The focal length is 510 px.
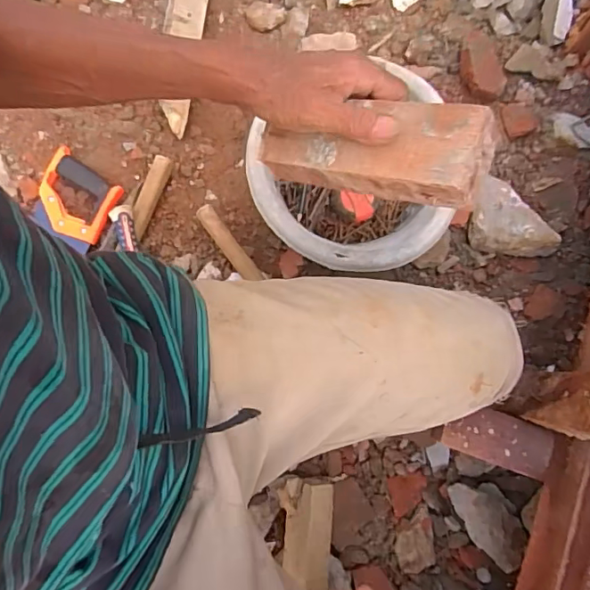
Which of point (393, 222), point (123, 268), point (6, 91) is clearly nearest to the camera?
point (6, 91)

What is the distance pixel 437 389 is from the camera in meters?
0.492

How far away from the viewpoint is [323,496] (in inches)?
26.33

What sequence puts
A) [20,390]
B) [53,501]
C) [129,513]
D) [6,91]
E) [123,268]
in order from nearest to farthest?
[20,390] → [53,501] → [6,91] → [129,513] → [123,268]

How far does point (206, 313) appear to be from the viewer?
46.0 centimetres

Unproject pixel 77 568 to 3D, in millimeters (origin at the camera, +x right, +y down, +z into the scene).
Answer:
(-154, 194, 359)

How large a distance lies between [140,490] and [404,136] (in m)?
0.321

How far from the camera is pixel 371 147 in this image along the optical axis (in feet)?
1.126

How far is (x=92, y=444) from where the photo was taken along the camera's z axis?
302 millimetres

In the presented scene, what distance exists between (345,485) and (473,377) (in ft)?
1.021

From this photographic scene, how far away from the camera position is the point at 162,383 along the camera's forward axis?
0.416m

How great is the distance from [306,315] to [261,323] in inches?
1.64

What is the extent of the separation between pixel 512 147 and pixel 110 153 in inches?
24.93

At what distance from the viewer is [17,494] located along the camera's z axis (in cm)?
26.8

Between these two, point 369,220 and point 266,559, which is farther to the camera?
point 369,220

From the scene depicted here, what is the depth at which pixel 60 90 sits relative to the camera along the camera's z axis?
0.357 meters

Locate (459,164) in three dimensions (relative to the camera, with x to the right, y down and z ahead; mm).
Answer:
(101, -80, 311)

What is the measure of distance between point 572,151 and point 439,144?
1.797 feet

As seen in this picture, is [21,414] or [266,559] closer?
[21,414]

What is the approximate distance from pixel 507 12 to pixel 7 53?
79.6cm

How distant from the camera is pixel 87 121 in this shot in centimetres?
83.0

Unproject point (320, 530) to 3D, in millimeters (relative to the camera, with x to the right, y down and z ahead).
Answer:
(33, 309, 663)

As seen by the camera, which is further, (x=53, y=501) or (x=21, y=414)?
(x=53, y=501)
